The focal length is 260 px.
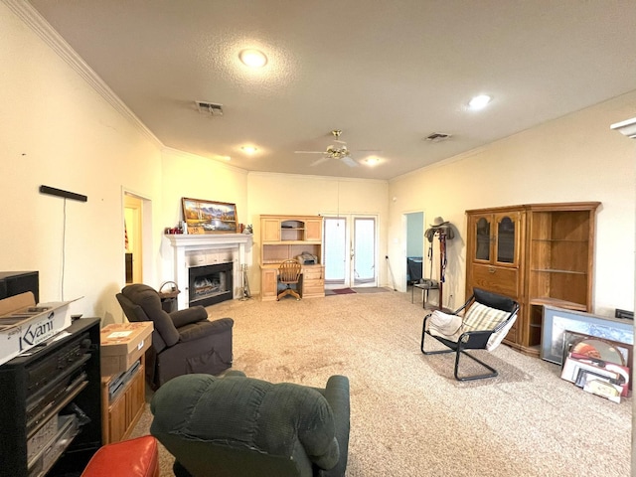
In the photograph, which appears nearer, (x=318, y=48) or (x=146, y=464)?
(x=146, y=464)

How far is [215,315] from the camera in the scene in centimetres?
470

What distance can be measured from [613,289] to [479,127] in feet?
7.95

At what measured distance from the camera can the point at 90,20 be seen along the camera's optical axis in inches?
69.6

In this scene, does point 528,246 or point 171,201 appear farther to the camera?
point 171,201

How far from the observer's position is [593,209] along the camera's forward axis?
2.90 m

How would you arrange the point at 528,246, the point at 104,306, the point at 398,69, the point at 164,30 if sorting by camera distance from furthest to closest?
the point at 528,246 > the point at 104,306 > the point at 398,69 > the point at 164,30

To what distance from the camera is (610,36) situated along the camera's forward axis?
1.86 m

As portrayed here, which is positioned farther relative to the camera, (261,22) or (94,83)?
(94,83)

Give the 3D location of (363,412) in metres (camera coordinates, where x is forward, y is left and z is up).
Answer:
(2.20, -0.39, -1.49)

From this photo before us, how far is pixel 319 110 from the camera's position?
304cm

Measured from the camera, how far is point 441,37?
1888 mm

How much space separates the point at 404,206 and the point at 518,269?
3.35m

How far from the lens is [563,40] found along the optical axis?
1.90 m

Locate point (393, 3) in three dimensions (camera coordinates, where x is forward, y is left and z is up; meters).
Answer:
(1.61, -0.47, 1.48)

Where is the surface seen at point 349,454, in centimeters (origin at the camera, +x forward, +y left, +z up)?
(180, -22, -151)

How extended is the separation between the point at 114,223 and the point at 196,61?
196cm

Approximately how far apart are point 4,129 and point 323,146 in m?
3.54

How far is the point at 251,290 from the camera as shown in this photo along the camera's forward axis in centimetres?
621

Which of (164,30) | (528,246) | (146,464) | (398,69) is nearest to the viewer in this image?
(146,464)

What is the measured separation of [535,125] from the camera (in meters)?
3.44

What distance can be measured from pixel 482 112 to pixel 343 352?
11.1 ft

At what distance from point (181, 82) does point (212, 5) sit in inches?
41.8
